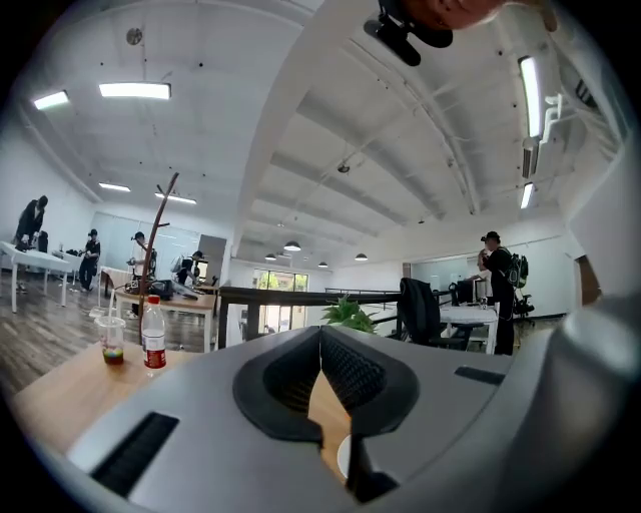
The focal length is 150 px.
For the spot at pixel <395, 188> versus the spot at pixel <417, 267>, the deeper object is the spot at pixel <417, 267>.
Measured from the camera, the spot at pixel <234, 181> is 12.3ft away.
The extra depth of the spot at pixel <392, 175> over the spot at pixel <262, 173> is 4.9ft.
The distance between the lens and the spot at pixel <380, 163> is 8.9ft.
